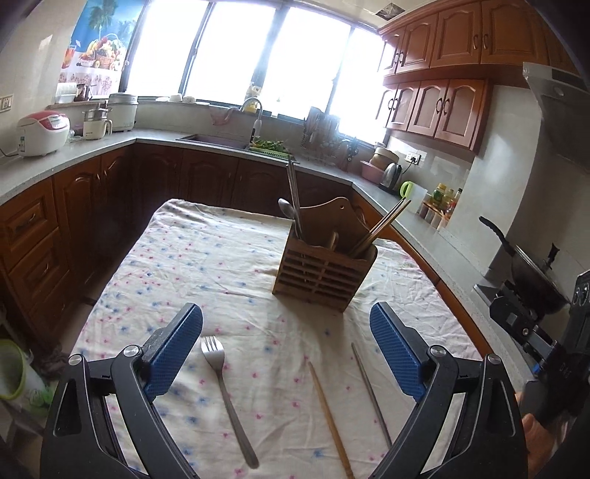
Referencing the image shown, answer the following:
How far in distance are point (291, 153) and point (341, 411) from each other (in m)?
1.701

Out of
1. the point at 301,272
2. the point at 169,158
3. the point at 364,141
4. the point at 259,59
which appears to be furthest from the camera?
the point at 364,141

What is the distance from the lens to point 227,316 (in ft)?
1.062

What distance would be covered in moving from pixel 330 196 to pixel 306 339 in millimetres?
1193

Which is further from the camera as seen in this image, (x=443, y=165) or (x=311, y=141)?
(x=311, y=141)

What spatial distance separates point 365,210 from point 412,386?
1182 mm

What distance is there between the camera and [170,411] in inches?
6.87

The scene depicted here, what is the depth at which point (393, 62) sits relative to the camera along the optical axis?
3.839 ft

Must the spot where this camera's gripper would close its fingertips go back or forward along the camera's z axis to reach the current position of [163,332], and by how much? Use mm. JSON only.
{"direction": "back", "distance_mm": 49}

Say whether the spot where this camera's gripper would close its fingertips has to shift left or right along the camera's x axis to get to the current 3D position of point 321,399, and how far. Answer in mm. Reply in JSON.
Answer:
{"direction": "right", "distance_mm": 49}

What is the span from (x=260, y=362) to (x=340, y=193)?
128.0 centimetres

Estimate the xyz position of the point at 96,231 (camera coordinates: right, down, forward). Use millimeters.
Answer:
(-1029, -54, 937)

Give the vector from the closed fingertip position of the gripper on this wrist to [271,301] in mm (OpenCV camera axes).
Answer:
(-21, 67, 252)

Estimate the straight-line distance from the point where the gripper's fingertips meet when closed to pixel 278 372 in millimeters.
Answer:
193

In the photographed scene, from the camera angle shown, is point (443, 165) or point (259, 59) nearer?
point (443, 165)

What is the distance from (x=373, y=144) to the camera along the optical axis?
190.4 centimetres

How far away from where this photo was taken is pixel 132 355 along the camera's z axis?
6.4 cm

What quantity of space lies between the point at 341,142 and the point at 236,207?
36.75 inches

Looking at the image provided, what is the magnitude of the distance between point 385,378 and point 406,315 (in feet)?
0.635

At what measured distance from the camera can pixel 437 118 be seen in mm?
928

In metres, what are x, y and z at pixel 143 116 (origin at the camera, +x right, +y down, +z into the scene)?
(-1.205, -1.083, 1.468)

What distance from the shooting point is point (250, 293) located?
382mm

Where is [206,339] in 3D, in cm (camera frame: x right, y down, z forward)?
(-10.5, 13.3, 27.6)

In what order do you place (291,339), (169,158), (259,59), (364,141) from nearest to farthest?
(291,339) → (169,158) → (259,59) → (364,141)

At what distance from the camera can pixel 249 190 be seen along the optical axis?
4.455 ft

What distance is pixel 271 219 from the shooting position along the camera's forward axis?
2.096 feet

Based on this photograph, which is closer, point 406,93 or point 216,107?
point 406,93
